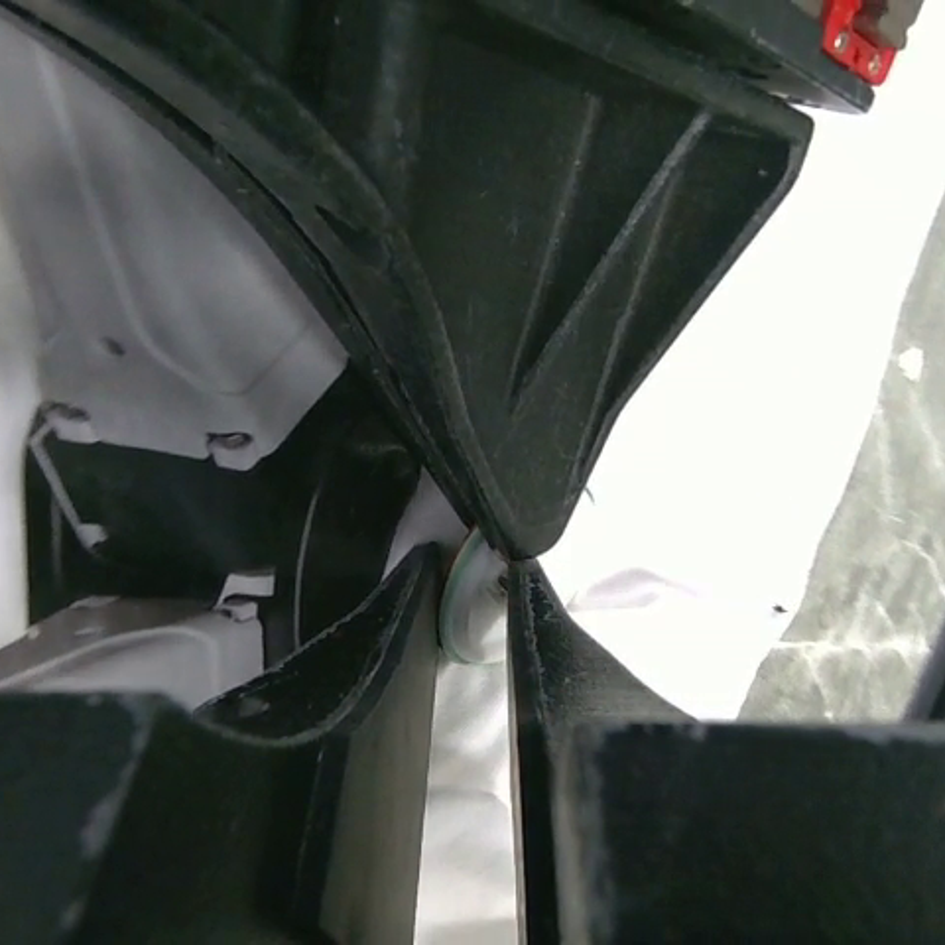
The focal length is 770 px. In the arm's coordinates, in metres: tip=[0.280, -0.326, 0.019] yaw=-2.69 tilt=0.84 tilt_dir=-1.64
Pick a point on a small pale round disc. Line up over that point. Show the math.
Small pale round disc: pixel (467, 593)
Where the gripper would land: (474, 569)
Error right in the image ≈ -0.005 m
Error up in the image ≈ -0.002 m
Image right, in the arm's axes = (cos(yaw), sin(yaw)) = (cos(-2.69), sin(-2.69)) = (-0.900, -0.436)
Image up, in the arm's axes = (-sin(yaw), cos(yaw)) = (0.436, -0.900)
Move = error right × image right + error up × image up = -0.005 × (-0.900, -0.436) + (-0.002) × (0.436, -0.900) = (0.004, 0.004) m
New position = tip + move = (0.280, -0.326) + (0.004, 0.004) = (0.284, -0.322) m
Distance to move = √(0.004² + 0.004²) = 0.006 m
Already lined up (within 0.02 m)? 0.006 < 0.02, so yes
